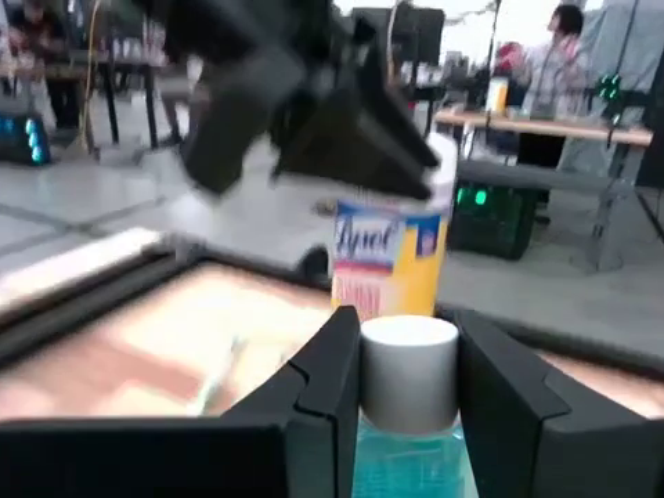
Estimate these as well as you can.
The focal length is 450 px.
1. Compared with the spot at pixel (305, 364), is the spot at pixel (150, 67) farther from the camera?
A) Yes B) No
A) Yes
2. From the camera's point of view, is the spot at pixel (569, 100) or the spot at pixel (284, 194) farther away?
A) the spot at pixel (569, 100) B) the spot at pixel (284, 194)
B) the spot at pixel (284, 194)
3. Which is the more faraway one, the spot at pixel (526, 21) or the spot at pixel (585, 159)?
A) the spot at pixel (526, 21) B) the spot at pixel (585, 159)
A) the spot at pixel (526, 21)
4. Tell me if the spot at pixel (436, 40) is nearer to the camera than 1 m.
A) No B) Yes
A) No
